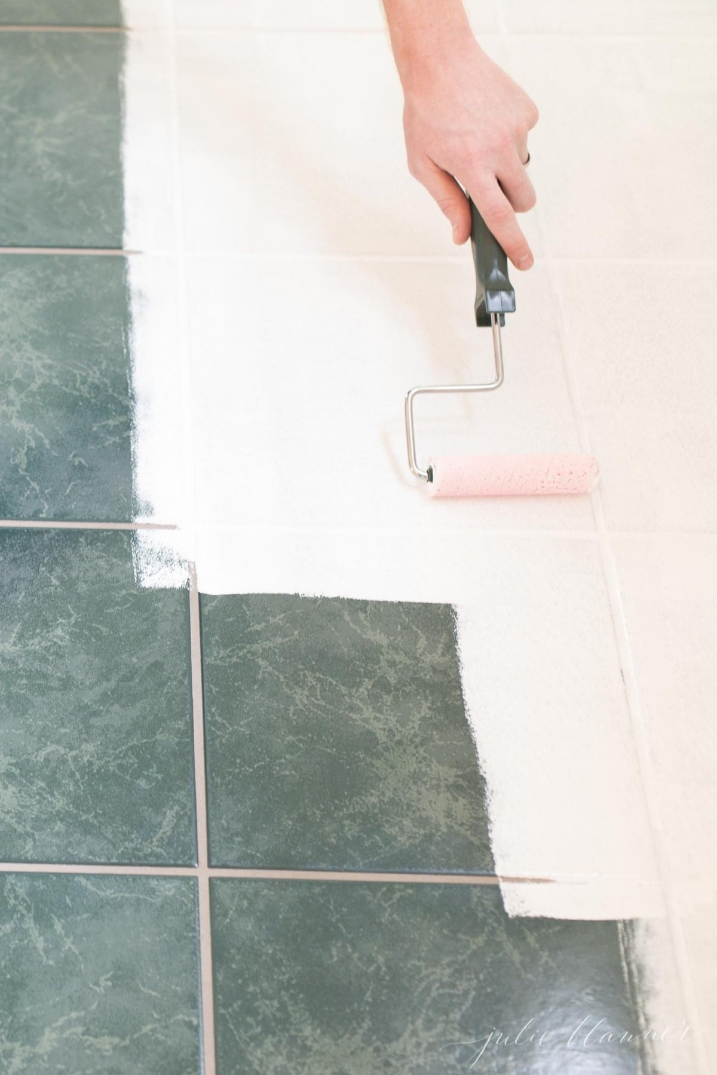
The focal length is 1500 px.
Q1. From where this photo was taken, how far away is the surface at 667,694? (in m)
A1. 1.23 m.

Q2. How far is the marbled green tile located at 339,736 from where the picture was taken? (in m)
A2. 1.20 m.

Q3. Compute the depth of the pink roller cover located at 512,476 in camera coordinates. (in m)
A3. 1.29 m.

Q4. What is the distance between the camera and the surface at 48,576? (in m)
A4. 1.25 m.

Q5. Please report the distance between the lens and the paint roller located at 496,466. (in m)
A5. 1.28 m.

